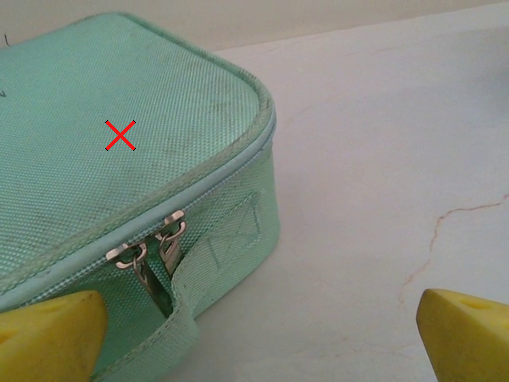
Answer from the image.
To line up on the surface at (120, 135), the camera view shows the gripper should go up.
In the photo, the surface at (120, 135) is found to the left of the gripper.
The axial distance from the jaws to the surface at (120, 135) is 5.7 centimetres.
